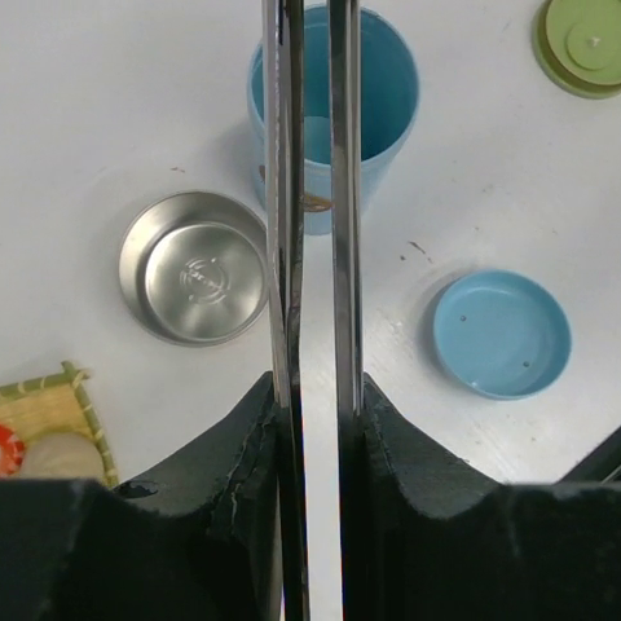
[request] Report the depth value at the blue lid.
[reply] approx. 47.7 cm
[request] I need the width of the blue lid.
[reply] approx. 11.2 cm
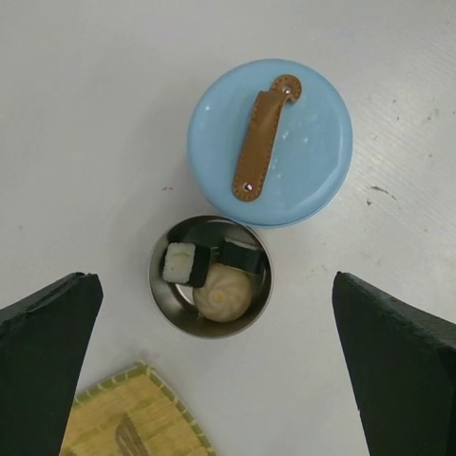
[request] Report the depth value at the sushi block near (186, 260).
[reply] approx. 39.5 cm
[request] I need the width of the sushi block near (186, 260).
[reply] approx. 4.3 cm
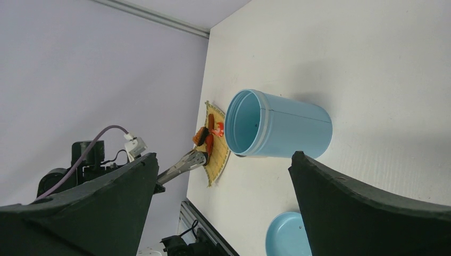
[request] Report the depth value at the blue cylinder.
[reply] approx. 33.2 cm
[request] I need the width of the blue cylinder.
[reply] approx. 9.5 cm
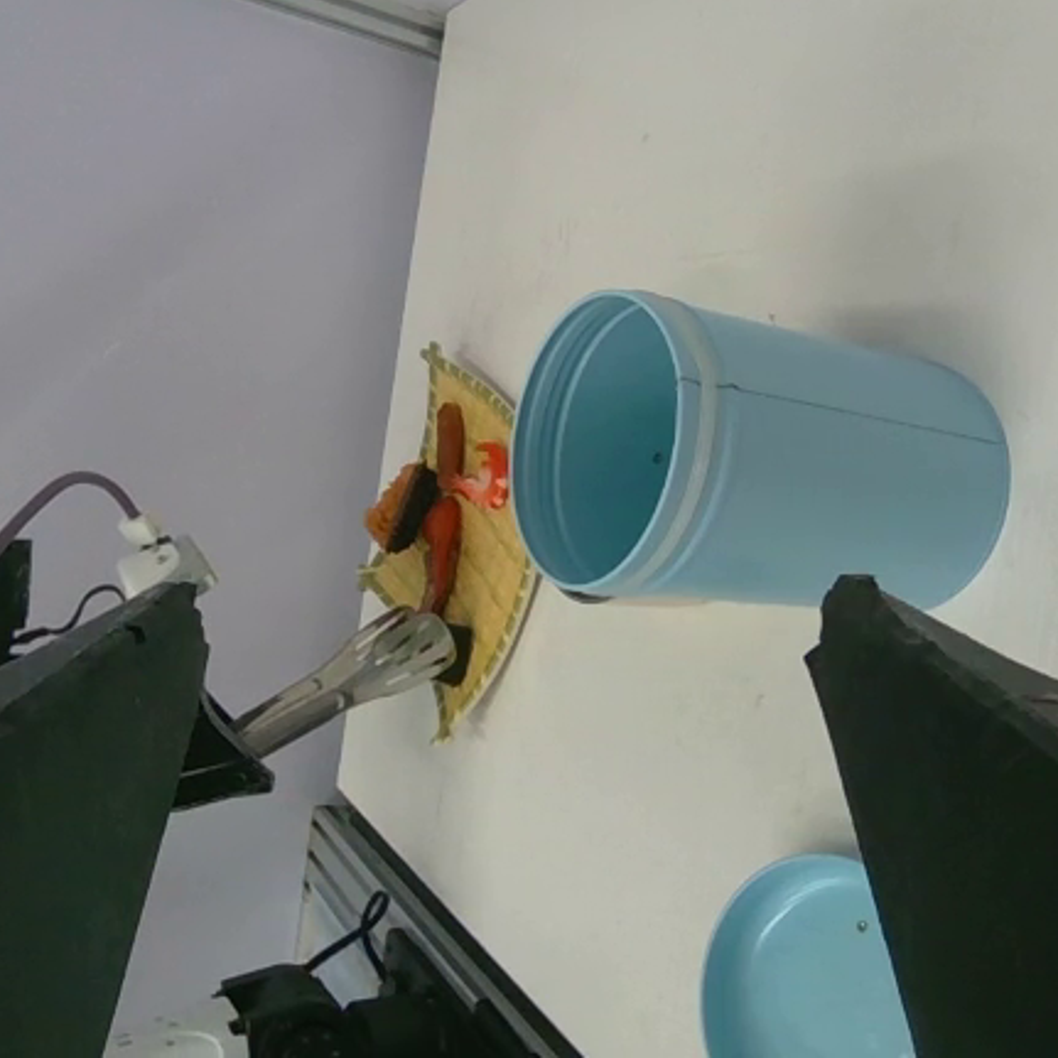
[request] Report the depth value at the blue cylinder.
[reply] approx. 33.1 cm
